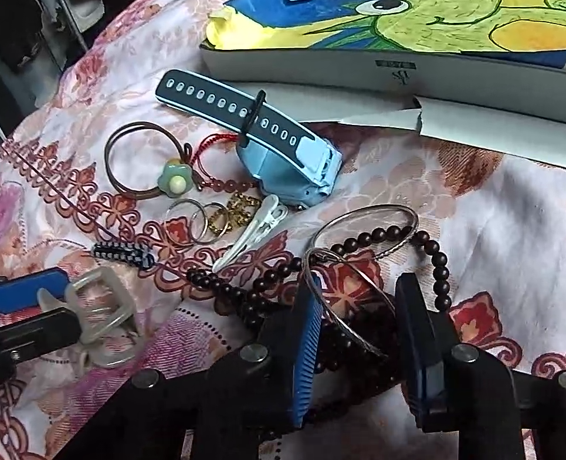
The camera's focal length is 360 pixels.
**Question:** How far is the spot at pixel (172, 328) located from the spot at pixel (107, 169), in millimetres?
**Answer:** 155 millimetres or so.

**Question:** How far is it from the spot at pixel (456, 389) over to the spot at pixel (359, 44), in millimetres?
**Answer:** Around 251 millimetres.

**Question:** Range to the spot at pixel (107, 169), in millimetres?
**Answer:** The camera is 250 millimetres from the spot at pixel (107, 169).

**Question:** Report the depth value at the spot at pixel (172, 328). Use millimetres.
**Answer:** 155 millimetres from the camera.

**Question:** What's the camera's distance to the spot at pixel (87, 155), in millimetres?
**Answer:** About 271 millimetres from the camera.

